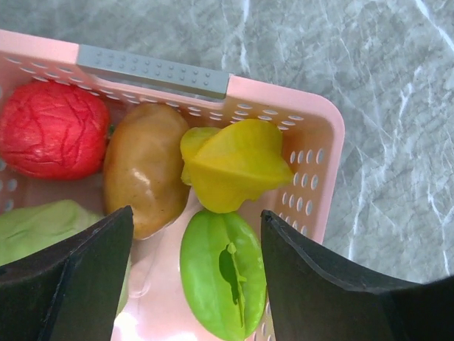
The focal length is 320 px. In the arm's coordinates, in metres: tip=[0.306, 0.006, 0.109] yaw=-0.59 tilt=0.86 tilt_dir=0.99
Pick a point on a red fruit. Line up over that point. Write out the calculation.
Red fruit: at (54, 118)
Where the gripper would land: (198, 207)
Error right in the image: about -0.082 m
Error up in the image: about 0.051 m
Image right, in the arm's axes = (cos(yaw), sin(yaw)) = (cos(-0.59), sin(-0.59)) = (0.831, -0.556)
Image up, in the arm's axes = (-sin(yaw), cos(yaw)) = (0.556, 0.831)
Move = error right * image right + error up * image up = -0.082 * (0.831, -0.556) + 0.051 * (0.556, 0.831) = (-0.040, 0.088) m
Goal = tip + move = (0.306, 0.006) + (-0.040, 0.088) = (0.266, 0.094) m
Length of the move = sqrt((-0.040)^2 + 0.088^2) = 0.097 m
Lined up before moving (within 0.02 m)? 0.097 >= 0.02, so no
